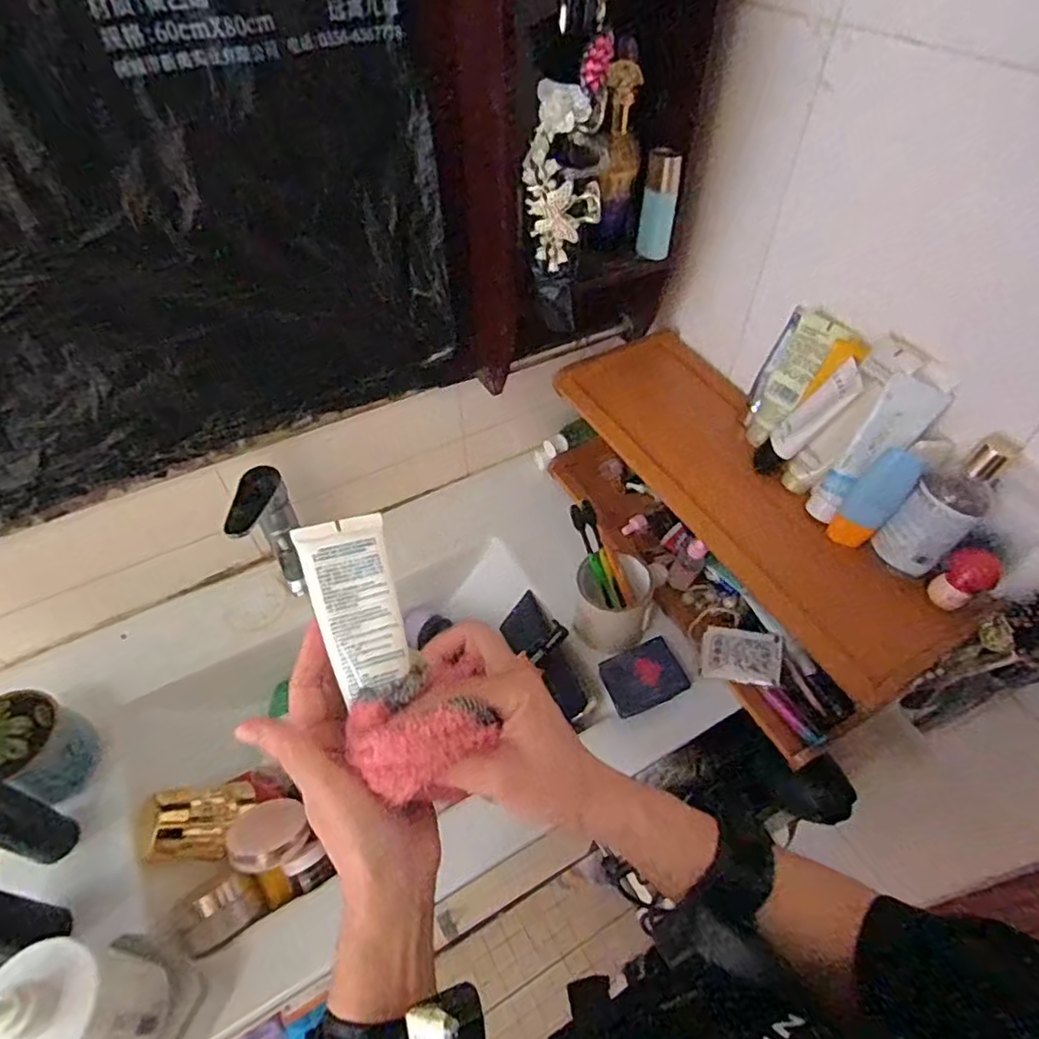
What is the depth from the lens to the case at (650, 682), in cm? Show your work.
Edge pixels: (608, 694), (679, 661)
Physical size across the line of sight: about 8.8 cm
Size in the image = sqrt((679 - 608)^2 + (694 - 661)^2) = 78 px
Focal length: about 610 px
Depth = focal length * physical size / size in the image = 610 * 8.8 / 78 = 68.8 cm
